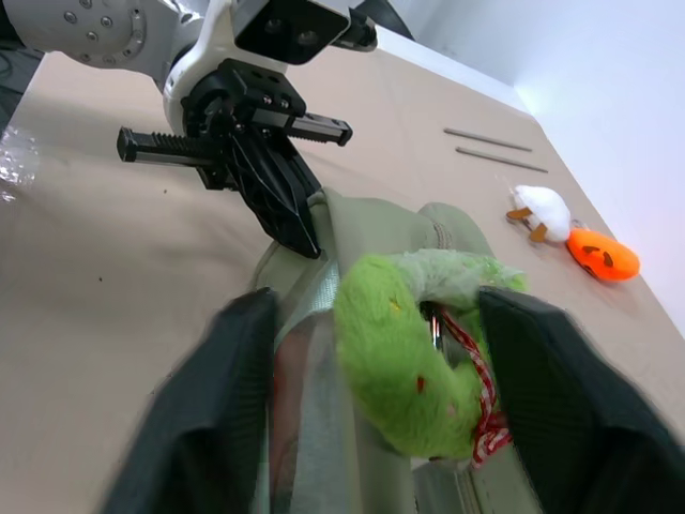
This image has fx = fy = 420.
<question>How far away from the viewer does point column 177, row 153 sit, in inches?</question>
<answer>about 7.8 inches</answer>
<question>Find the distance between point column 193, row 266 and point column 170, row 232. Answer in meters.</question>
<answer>about 0.032 meters</answer>
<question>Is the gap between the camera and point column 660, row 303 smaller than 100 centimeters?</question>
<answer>yes</answer>
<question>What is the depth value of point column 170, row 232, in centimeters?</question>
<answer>about 30.8 centimeters</answer>
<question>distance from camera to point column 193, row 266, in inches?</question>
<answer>about 11.8 inches</answer>
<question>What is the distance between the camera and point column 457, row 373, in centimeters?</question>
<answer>about 10.4 centimeters</answer>
